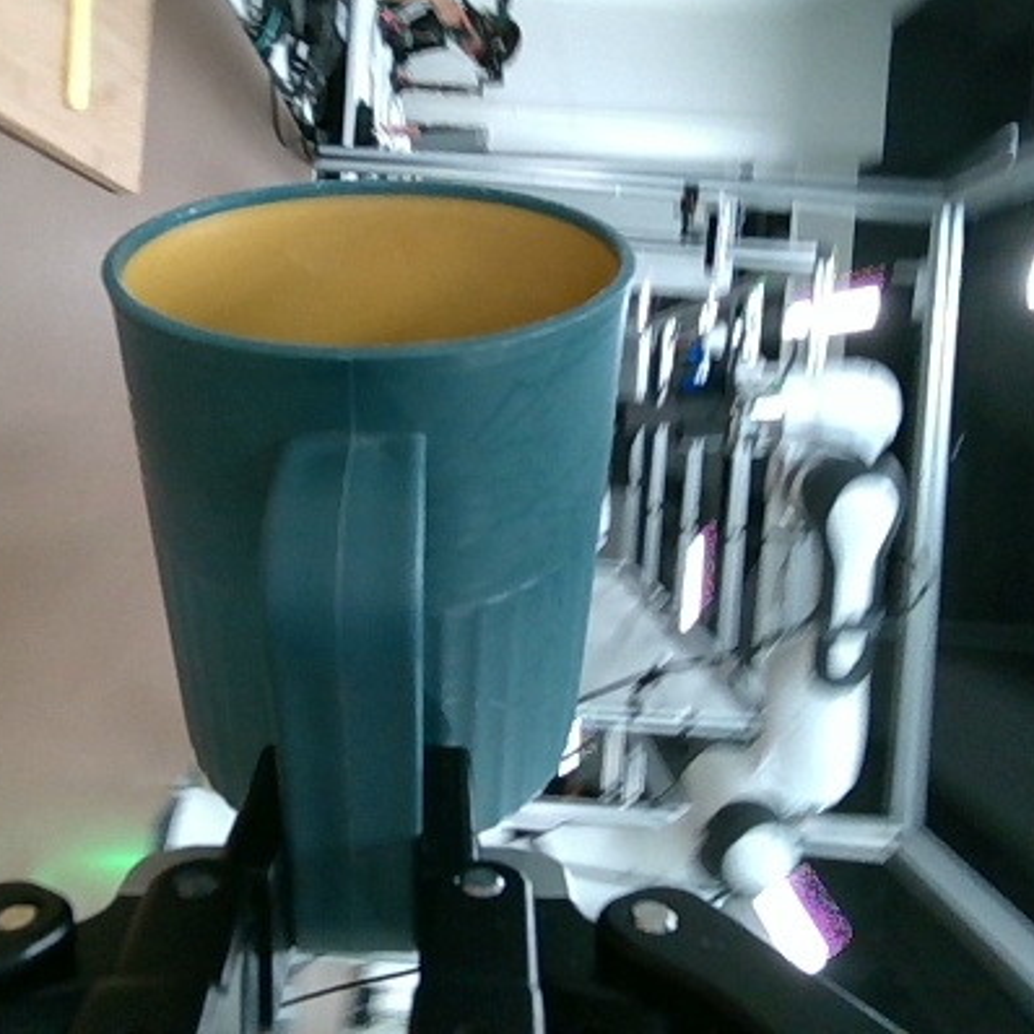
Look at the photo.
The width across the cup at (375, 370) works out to 62mm.
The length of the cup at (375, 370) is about 120mm.
